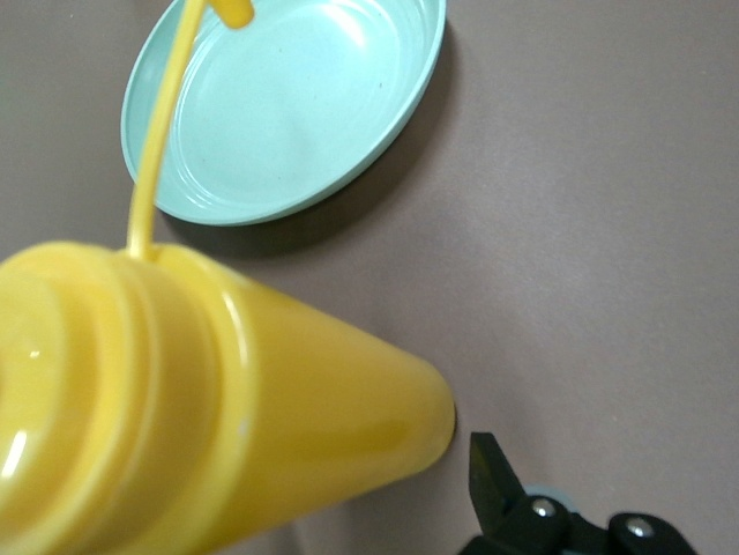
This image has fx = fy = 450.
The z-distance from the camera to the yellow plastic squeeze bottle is 51 mm.
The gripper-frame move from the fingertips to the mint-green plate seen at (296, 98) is 31 mm left, 150 mm up and 105 mm forward.
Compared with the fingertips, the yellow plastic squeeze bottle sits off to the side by 11 mm left.
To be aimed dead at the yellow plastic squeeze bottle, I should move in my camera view up.
